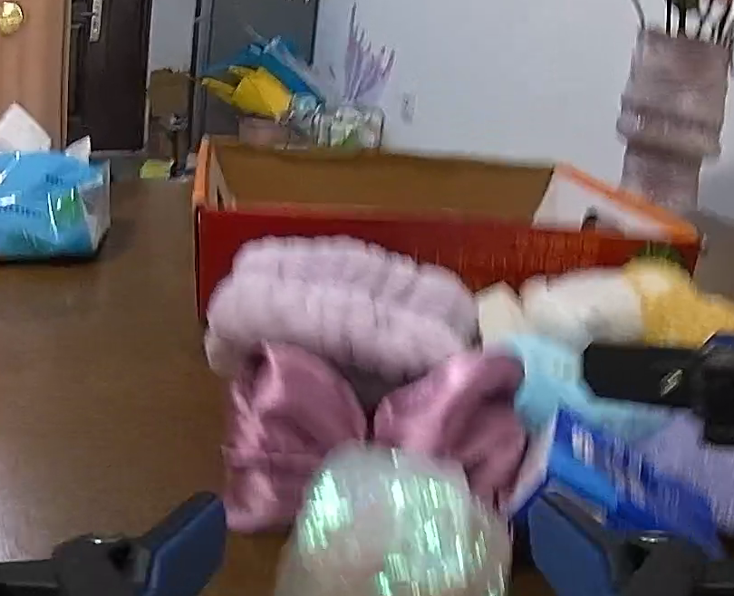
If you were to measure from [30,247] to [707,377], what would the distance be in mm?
420

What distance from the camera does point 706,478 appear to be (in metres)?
0.230

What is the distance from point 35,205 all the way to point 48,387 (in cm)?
18.4

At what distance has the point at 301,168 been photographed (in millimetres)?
562

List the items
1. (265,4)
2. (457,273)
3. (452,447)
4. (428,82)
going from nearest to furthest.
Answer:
(452,447) < (457,273) < (428,82) < (265,4)

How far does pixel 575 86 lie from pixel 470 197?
2.635 ft

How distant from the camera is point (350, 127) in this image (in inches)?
83.37

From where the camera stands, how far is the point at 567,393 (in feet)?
0.875

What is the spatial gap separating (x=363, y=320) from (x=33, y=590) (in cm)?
16.7

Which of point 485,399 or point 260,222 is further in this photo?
point 260,222

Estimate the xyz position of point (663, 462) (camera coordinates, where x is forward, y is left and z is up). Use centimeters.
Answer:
(24.7, -11.9, -6.5)

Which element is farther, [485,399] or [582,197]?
[582,197]

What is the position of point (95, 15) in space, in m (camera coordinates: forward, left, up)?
(4.072, 1.845, 1.941)

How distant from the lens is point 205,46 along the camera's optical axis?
113.58 inches

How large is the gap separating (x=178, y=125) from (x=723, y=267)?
344.4 cm

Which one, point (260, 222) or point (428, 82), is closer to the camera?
point (260, 222)

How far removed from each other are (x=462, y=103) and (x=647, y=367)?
5.396 ft

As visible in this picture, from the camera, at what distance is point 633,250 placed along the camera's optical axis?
401mm

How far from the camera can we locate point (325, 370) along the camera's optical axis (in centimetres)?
22.5

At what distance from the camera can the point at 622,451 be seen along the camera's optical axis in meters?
0.225

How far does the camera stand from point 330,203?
1.889ft

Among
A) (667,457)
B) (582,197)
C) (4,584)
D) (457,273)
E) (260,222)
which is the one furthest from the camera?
(582,197)

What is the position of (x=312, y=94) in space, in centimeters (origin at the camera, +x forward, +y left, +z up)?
(252.4, 21.2, 78.4)
